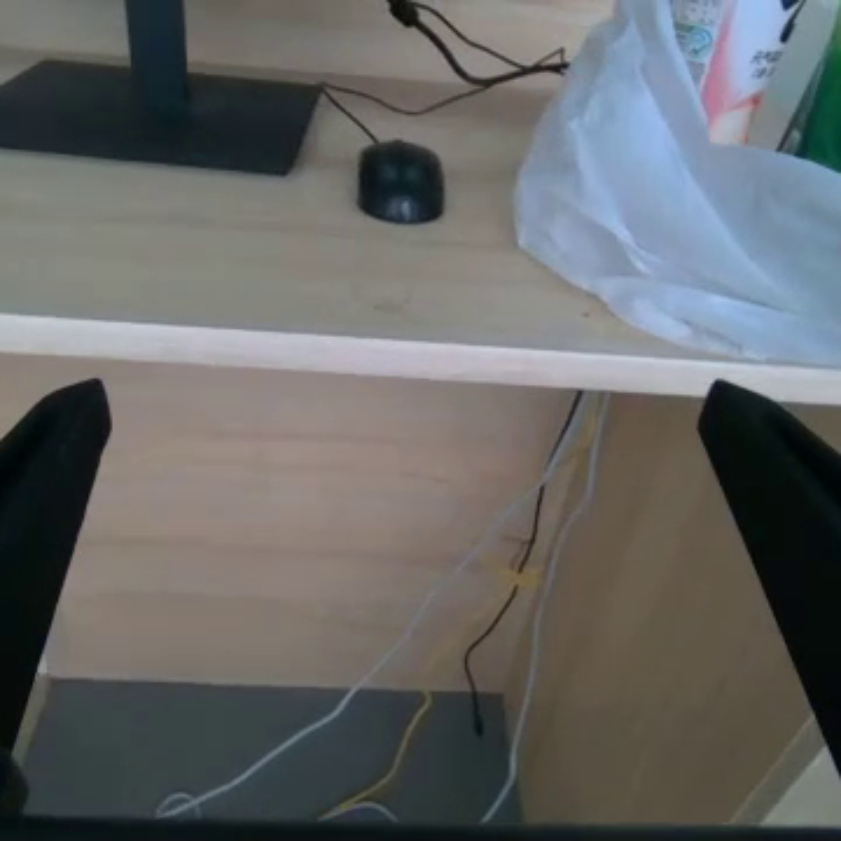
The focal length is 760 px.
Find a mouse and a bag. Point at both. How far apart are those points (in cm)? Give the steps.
Mouse: pixel (398, 164), depth ≈ 44.1 cm
Bag: pixel (772, 260), depth ≈ 31.2 cm
Gap in the image plane ≈ 17.0 cm
Depth gap = 44.1 - 31.2 = 12.9 cm
Distance = √(gap in the image plane² + depth gap²) = √(17.0² + 12.9²) = 21.3 cm
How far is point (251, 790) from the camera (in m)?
1.120
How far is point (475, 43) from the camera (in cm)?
70.1
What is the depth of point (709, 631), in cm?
65.8
